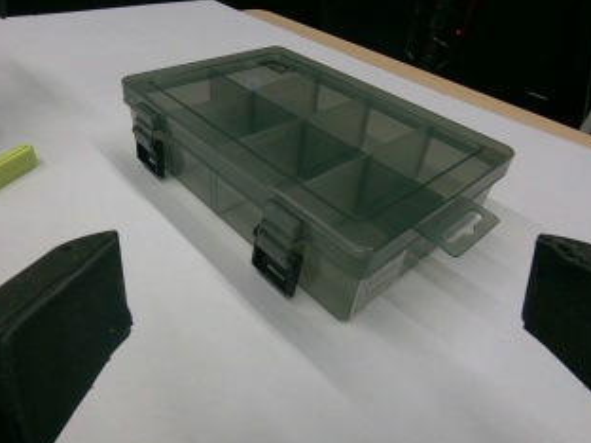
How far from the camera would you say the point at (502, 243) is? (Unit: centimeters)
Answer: 23.7
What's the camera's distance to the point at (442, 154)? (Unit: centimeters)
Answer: 25.2
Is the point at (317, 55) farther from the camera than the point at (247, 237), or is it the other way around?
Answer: point at (317, 55)
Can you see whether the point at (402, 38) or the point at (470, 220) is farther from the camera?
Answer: point at (402, 38)
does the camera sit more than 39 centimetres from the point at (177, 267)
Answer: Nope
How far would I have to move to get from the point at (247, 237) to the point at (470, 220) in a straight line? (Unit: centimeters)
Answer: 11.1
